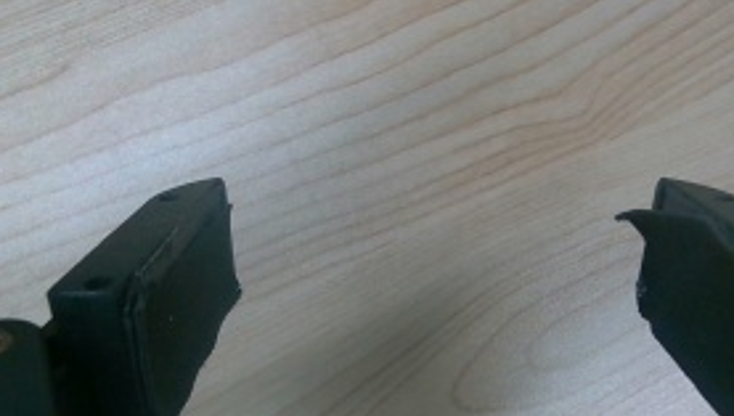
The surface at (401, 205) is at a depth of 0.157 metres.
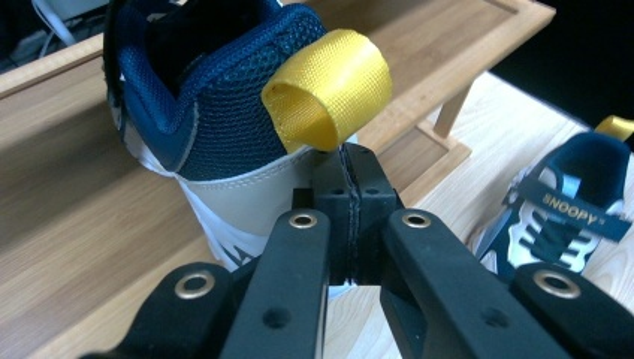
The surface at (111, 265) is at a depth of 0.155 metres.
